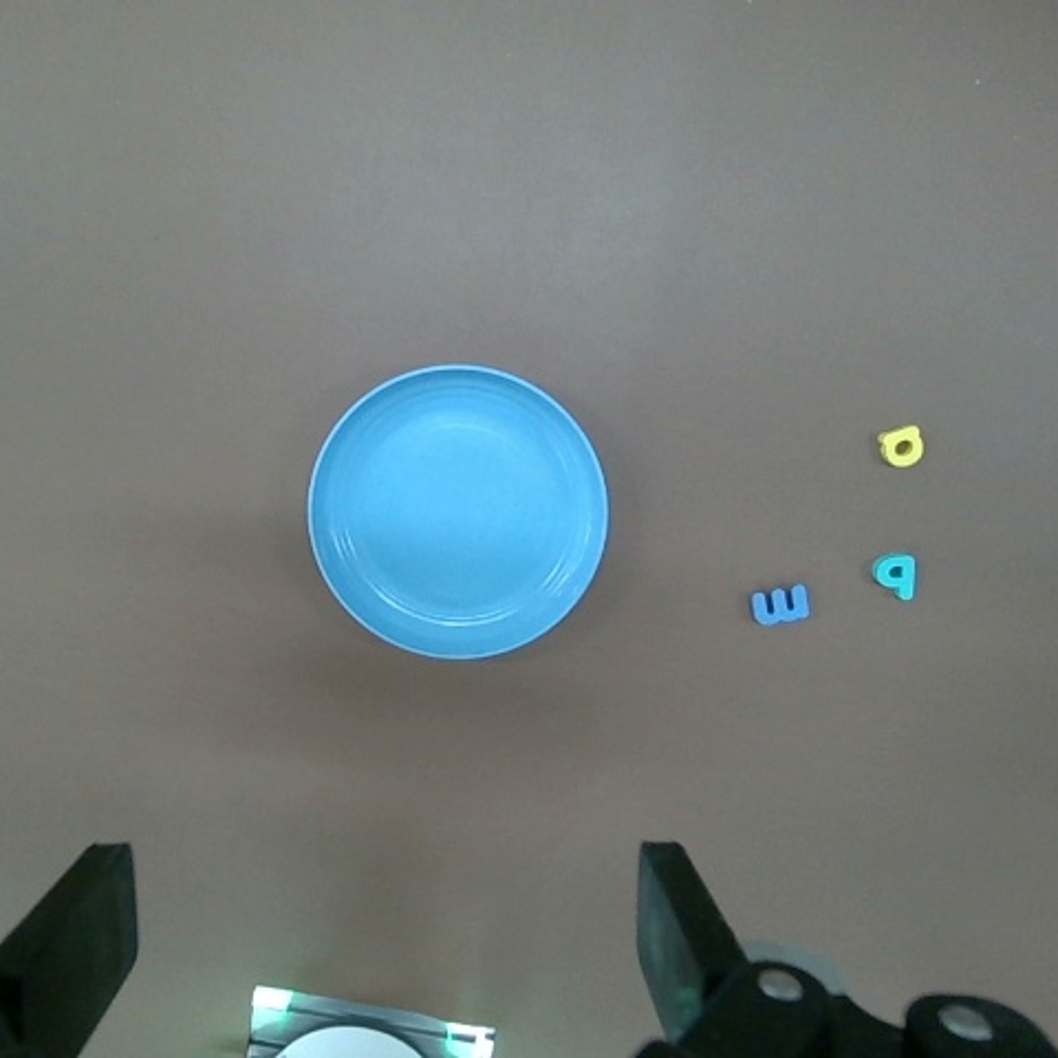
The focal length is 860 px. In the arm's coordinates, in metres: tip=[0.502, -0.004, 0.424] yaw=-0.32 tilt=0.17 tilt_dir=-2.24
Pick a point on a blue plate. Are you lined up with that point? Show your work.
Blue plate: at (459, 494)
Going straight down, the gripper lands at: (463, 475)
Gap right in the image ≈ -0.003 m
Gap up in the image ≈ -0.013 m
Image right, in the arm's axes = (cos(yaw), sin(yaw)) = (cos(-0.32), sin(-0.32)) = (0.949, -0.315)
Image up, in the arm's axes = (-sin(yaw), cos(yaw)) = (0.315, 0.949)
Move = gap right × image right + gap up × image up = -0.003 × (0.949, -0.315) + (-0.013) × (0.315, 0.949) = (-0.007, -0.011) m
Target = tip + move = (0.502, -0.004) + (-0.007, -0.011) = (0.495, -0.015) m
Distance to move = √((-0.007)² + (-0.011)²) = 0.013 m
Lined up (within 0.02 m)? 0.013 < 0.02, so yes
